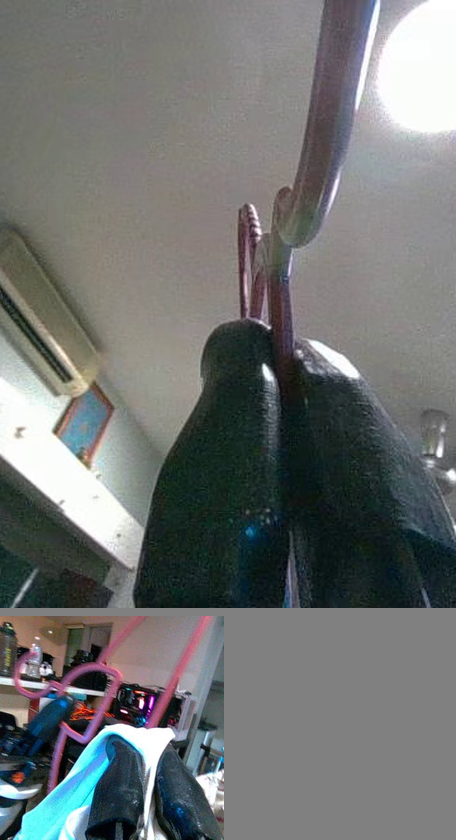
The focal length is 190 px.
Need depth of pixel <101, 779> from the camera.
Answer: Approx. 6.6 centimeters
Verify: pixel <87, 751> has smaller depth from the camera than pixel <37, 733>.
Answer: Yes
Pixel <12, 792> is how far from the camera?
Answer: Approx. 20.1 centimeters
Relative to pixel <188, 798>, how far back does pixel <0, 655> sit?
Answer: Approx. 103.6 centimeters
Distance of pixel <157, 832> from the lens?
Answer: Approx. 6.1 centimeters
